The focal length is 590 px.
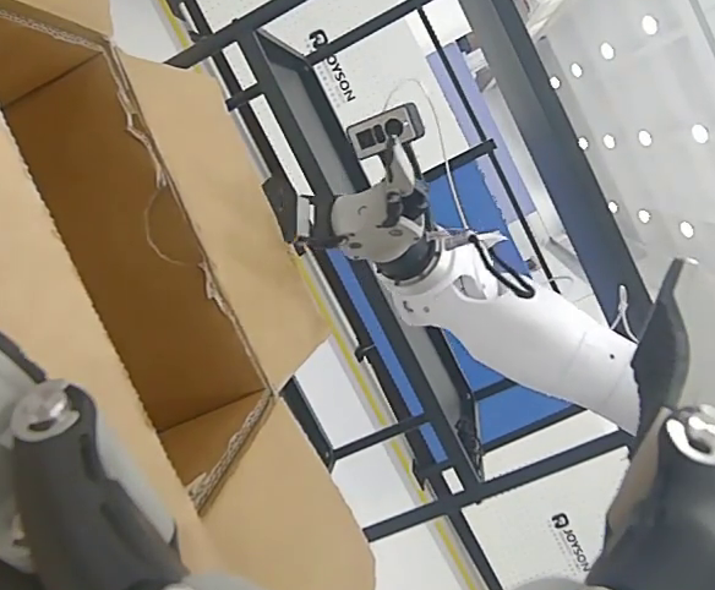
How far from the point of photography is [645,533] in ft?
0.209

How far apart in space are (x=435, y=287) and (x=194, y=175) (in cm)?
25.6

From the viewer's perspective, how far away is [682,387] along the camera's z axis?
0.084 metres

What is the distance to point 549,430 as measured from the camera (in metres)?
3.197

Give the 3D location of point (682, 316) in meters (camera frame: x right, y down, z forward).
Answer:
(0.054, 0.004, 0.095)

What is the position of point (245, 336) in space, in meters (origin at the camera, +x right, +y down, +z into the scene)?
(-0.067, 0.024, 0.358)

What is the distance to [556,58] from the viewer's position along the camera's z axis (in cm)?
635.4

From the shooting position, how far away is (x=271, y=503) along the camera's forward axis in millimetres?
289

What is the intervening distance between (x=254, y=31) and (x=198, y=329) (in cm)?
58.6

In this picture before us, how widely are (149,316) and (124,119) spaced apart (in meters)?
0.117

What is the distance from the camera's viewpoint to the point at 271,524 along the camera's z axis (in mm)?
278

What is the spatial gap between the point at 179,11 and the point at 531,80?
2.711m

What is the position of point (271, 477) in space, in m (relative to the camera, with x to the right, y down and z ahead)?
(-0.043, 0.091, 0.303)

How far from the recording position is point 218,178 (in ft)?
1.335

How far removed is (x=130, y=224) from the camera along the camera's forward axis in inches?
13.83

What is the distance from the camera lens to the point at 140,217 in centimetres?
35.0

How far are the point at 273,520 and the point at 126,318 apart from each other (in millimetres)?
158
